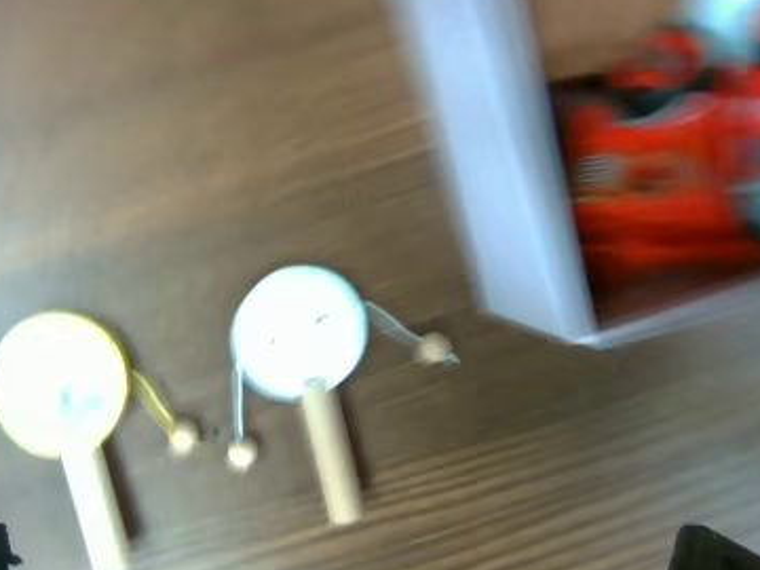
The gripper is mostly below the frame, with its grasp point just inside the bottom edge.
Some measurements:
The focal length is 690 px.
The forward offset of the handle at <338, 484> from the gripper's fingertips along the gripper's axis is 14 centimetres.
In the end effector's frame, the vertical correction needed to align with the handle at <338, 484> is 11 centimetres down.
